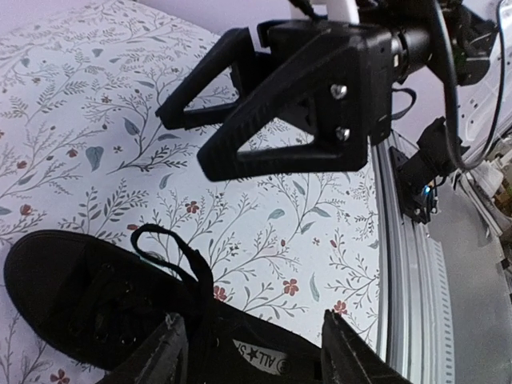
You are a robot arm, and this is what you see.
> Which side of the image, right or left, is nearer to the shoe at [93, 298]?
left
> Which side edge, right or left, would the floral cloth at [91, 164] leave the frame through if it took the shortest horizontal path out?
left
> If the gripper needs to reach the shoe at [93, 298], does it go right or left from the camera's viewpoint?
left
